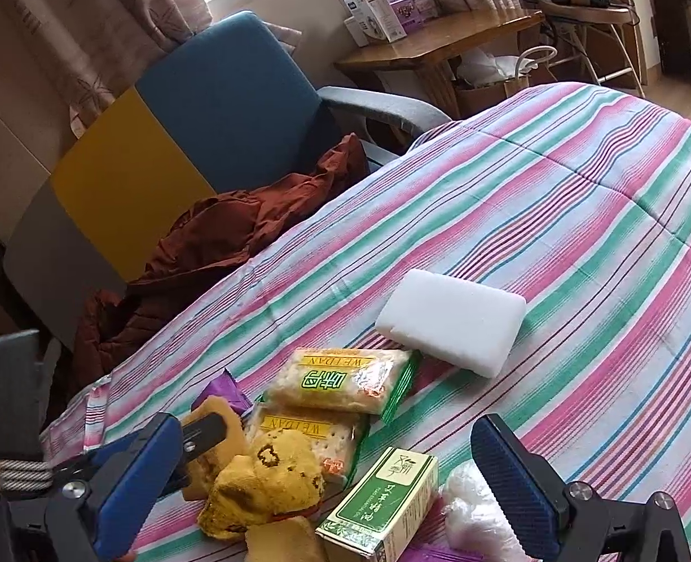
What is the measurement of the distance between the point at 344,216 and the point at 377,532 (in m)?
0.333

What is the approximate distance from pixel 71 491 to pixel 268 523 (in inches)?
5.13

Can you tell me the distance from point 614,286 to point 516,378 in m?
0.106

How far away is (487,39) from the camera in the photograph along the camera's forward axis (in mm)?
684

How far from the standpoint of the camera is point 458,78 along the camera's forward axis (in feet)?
2.780

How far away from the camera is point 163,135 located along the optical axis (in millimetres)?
774

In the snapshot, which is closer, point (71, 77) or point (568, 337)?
point (568, 337)

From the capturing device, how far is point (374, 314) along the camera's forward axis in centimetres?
28.8

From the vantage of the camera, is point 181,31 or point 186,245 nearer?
point 186,245

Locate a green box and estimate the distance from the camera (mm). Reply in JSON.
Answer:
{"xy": [384, 512], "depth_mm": 134}

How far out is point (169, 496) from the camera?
24.6 cm

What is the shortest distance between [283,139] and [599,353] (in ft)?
2.864

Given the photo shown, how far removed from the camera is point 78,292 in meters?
0.852

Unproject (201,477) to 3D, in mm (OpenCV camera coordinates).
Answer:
(-101, 137, 202)

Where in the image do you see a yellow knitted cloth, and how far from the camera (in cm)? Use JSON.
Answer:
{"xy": [266, 489], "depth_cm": 15.4}

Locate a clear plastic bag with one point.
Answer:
(480, 528)

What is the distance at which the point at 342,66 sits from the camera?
101.3cm

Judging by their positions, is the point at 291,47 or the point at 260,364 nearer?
the point at 260,364

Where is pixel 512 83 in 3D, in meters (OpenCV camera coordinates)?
(0.454, -0.543, 0.752)

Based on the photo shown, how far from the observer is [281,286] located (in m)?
0.370
